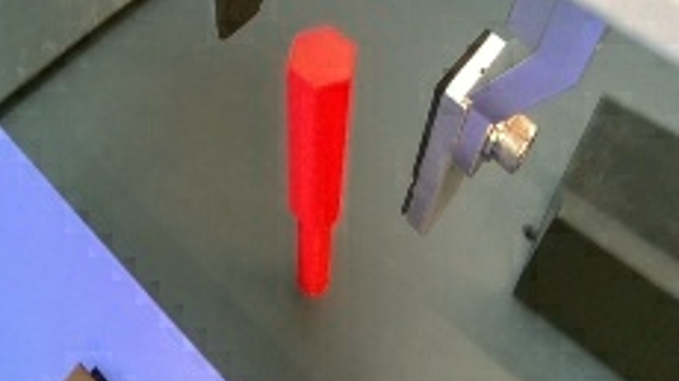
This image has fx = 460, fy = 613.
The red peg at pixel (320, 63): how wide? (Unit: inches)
That'd be about 0.7 in.

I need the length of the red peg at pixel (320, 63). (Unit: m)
About 0.096 m, I think.

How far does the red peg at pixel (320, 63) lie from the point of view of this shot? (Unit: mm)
I'd estimate 140 mm.

